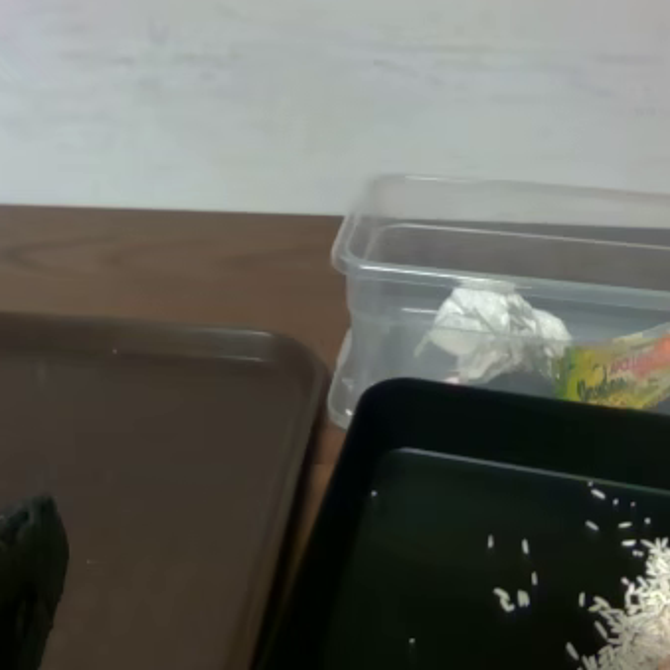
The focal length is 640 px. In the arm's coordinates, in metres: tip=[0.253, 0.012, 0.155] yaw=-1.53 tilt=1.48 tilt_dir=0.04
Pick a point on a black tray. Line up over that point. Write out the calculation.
Black tray: at (473, 463)
Going straight down, the gripper lands: below the image
Offset right in the image ~ 0.054 m
Offset up in the image ~ 0.190 m
Image right, in the arm's axes = (cos(yaw), sin(yaw)) = (cos(-1.53), sin(-1.53)) = (0.041, -0.999)
Image up, in the arm's axes = (-sin(yaw), cos(yaw)) = (0.999, 0.041)
Move = offset right * image right + offset up * image up = 0.054 * (0.041, -0.999) + 0.190 * (0.999, 0.041) = (0.192, -0.046) m
Goal = tip + move = (0.253, 0.012) + (0.192, -0.046) = (0.445, -0.034) m
Distance to move = sqrt(0.192**2 + (-0.046)**2) = 0.197 m
Lined up before moving (within 0.02 m)? 0.197 >= 0.02, so no
